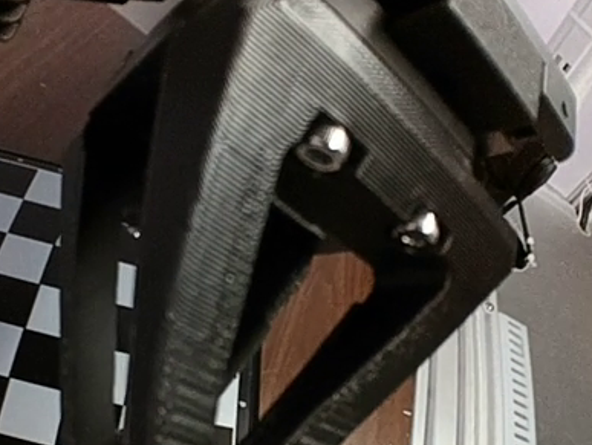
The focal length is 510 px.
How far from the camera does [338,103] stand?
0.208 feet

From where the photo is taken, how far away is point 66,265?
96mm

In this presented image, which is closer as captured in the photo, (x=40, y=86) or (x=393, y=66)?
(x=393, y=66)

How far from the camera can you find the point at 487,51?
2.69 inches

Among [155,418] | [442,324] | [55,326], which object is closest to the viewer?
[155,418]

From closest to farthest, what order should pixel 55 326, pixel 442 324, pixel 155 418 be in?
1. pixel 155 418
2. pixel 442 324
3. pixel 55 326

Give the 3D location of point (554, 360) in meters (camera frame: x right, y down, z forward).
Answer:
(0.260, 0.129, 0.457)

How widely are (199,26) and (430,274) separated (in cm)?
5.1

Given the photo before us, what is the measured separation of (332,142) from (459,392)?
368 millimetres

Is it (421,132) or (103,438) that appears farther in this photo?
(103,438)

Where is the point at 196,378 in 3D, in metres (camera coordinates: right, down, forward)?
(-0.012, 0.019, 0.061)

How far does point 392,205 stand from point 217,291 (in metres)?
0.028

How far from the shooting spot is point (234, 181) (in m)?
0.059

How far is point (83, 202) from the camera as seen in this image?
0.318ft

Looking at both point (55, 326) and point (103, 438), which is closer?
point (103, 438)

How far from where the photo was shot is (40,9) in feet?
1.665

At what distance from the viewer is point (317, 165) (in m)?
0.067

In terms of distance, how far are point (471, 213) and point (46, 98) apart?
1.402 feet

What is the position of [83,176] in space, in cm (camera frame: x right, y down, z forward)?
(-4.3, -1.0, 9.8)

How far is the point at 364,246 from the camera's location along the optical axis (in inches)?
3.25

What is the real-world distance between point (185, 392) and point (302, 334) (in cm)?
30.1

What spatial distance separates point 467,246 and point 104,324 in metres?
0.069

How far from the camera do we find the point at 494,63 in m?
0.070
